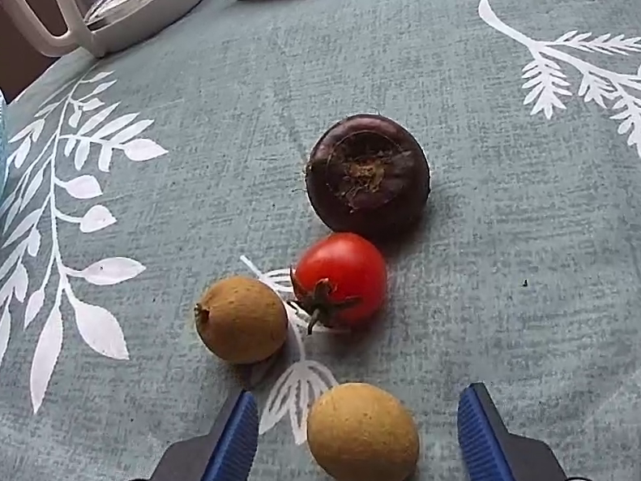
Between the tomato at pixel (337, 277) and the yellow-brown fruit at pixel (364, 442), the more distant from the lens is the tomato.
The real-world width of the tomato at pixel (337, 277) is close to 2.7 cm.
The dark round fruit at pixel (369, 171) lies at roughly 15.9 cm from the camera.
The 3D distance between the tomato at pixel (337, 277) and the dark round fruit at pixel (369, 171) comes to 4.1 cm.
